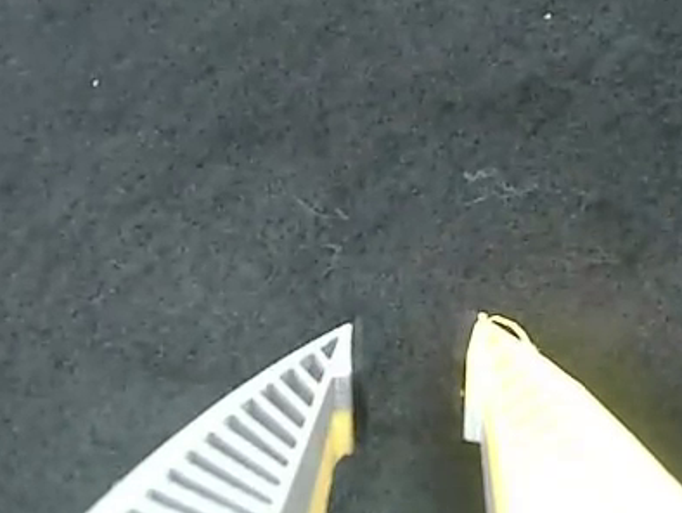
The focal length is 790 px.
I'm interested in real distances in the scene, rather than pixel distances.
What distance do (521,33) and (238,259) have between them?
7.0 centimetres

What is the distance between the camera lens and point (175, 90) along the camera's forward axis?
0.161m

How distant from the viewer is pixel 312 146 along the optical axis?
0.504 feet

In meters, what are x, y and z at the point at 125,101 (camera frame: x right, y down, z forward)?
(-0.044, -0.032, 0.163)

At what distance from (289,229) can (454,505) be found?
0.195 feet

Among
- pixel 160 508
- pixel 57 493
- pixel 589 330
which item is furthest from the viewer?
pixel 57 493

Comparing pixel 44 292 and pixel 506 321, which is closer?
pixel 506 321

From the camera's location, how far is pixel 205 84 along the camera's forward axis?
0.160m

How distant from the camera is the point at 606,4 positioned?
5.69 inches

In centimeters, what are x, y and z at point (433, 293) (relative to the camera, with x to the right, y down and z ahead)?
(1.7, 0.7, 14.6)

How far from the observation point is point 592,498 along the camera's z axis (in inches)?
3.49

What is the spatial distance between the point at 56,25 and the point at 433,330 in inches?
3.97

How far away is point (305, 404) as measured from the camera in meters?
0.115

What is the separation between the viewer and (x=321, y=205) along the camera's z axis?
15.2 centimetres

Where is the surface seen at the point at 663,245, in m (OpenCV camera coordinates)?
(0.058, -0.002, 0.138)

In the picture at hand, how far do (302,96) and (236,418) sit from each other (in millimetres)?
70

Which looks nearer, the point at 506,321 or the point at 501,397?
the point at 501,397

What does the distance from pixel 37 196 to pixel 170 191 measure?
29 mm

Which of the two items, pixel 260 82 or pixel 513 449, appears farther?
pixel 260 82

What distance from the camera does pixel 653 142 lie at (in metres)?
0.140

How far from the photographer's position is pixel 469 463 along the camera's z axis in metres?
0.142

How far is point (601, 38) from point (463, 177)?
0.037 m

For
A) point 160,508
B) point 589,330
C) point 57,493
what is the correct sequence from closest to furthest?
point 160,508 < point 589,330 < point 57,493
